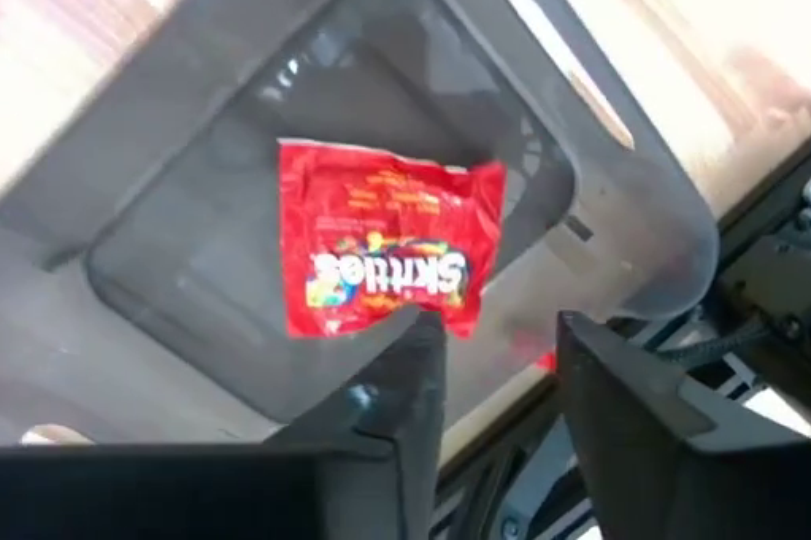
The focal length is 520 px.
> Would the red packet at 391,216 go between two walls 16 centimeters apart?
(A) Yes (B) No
(A) Yes
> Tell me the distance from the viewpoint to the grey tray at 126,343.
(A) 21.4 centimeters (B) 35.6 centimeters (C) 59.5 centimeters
(A) 21.4 centimeters
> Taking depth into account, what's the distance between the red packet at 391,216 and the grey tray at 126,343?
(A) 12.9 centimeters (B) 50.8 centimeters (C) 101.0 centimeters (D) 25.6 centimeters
(A) 12.9 centimeters
